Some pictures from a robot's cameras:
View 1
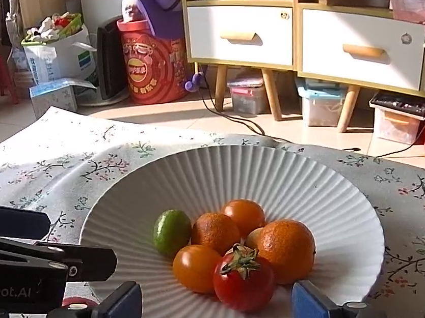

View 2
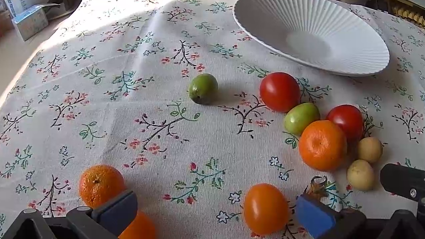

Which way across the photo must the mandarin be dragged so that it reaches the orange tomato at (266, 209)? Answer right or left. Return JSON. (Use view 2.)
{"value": "right"}
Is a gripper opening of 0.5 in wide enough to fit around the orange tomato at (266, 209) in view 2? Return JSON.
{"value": false}
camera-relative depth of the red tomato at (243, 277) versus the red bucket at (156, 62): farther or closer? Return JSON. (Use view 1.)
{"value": "closer"}
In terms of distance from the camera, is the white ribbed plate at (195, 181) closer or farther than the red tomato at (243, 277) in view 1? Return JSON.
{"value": "farther"}
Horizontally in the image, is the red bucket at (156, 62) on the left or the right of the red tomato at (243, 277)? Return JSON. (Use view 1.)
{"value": "left"}
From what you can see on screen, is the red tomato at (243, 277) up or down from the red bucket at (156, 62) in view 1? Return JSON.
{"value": "down"}
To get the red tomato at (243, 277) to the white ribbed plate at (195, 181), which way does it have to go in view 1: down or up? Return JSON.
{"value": "up"}
